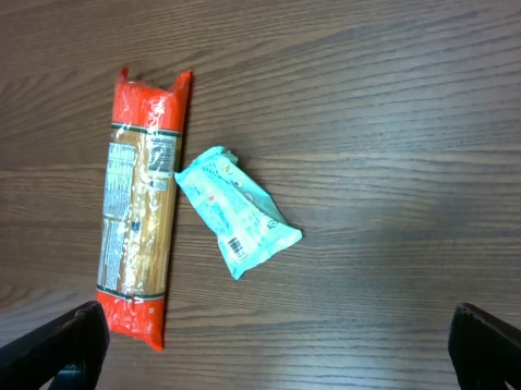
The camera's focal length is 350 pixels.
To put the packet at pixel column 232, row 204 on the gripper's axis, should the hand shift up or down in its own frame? Down.
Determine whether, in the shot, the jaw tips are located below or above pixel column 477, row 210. Below.
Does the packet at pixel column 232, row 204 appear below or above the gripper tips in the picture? Above.
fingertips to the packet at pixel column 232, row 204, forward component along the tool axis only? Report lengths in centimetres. 24.5 centimetres.
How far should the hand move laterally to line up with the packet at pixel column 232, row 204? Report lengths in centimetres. Left: 4.6 centimetres.
